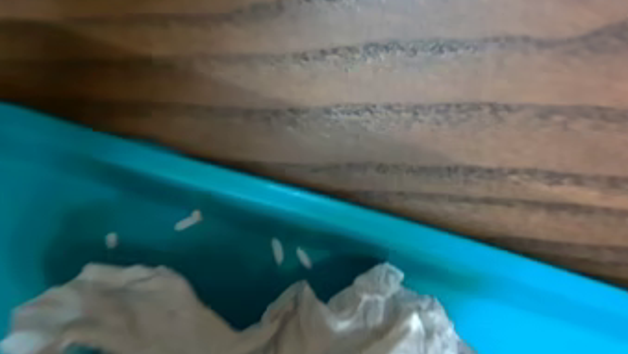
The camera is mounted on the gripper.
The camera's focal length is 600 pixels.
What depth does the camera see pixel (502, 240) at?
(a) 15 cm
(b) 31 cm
(a) 15 cm
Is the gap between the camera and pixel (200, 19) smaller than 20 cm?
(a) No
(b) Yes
(b) Yes
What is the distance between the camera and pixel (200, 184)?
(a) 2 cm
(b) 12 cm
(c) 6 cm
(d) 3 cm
(b) 12 cm
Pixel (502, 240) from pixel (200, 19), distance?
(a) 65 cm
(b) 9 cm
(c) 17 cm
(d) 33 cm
(b) 9 cm
